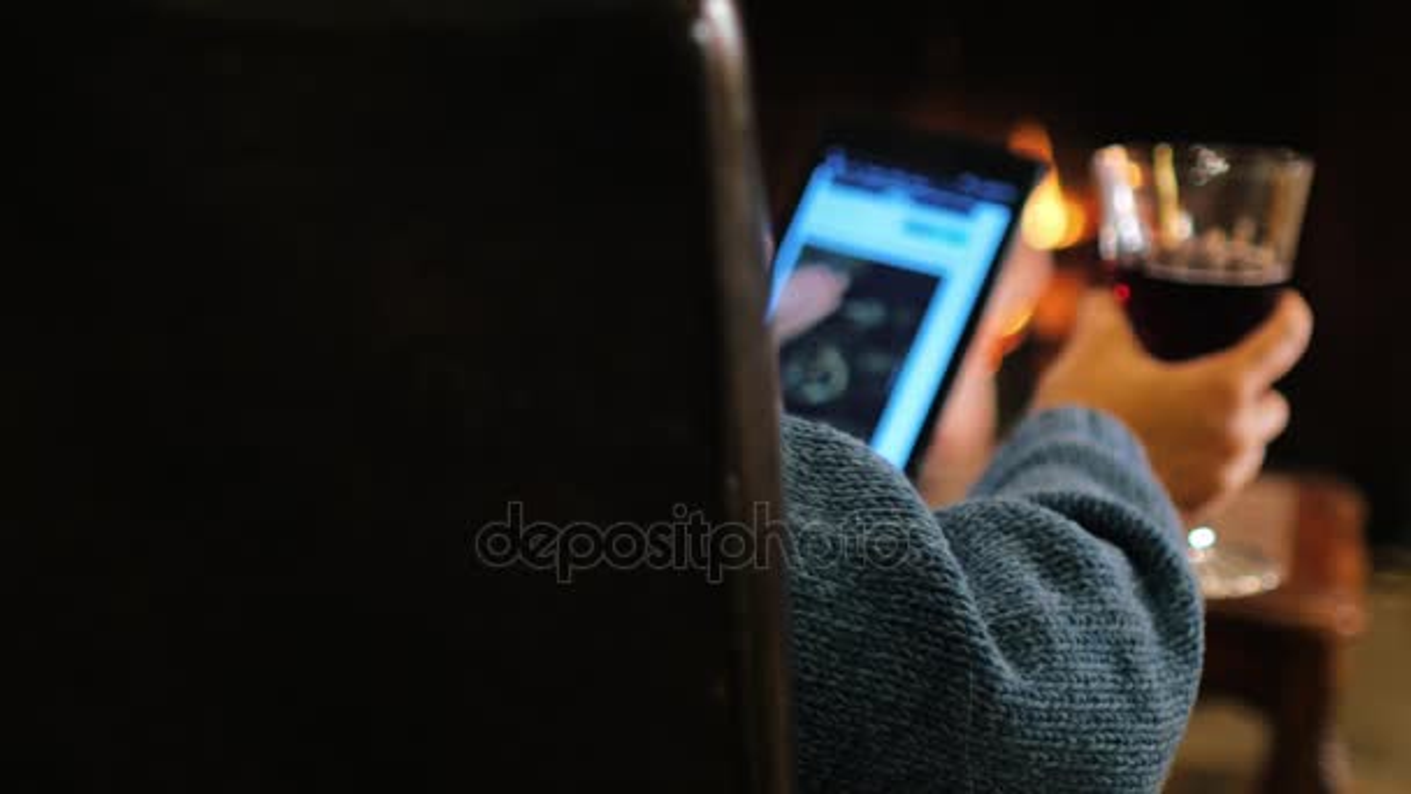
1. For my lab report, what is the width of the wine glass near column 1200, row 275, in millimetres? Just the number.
69
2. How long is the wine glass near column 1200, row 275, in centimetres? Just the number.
17.5
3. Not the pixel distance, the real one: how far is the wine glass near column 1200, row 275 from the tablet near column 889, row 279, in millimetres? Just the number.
118
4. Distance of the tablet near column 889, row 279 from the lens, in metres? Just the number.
0.868
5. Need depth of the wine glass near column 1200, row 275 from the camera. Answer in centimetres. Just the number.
85.9
